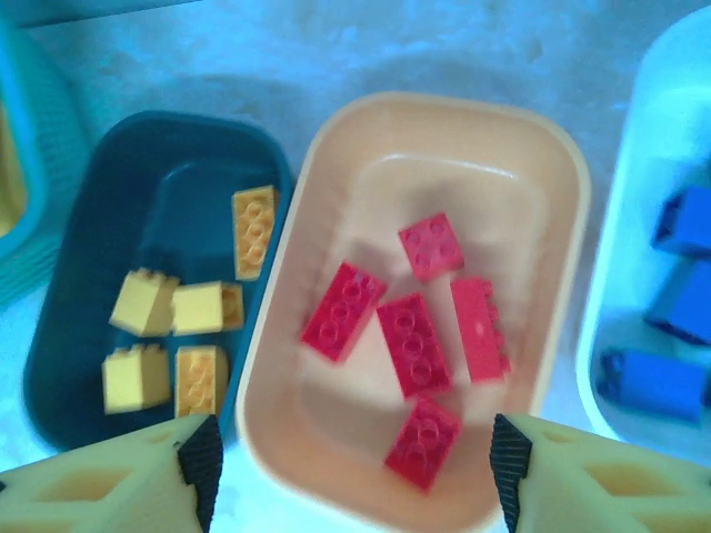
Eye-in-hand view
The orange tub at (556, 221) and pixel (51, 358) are 36.0 cm apart.
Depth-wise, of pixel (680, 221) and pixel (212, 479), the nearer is pixel (212, 479).
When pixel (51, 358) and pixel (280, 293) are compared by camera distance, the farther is pixel (51, 358).
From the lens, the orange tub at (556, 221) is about 26.5 cm away.
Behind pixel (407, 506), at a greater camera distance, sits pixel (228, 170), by 10.6 cm.
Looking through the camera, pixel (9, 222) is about 35.2 cm away.
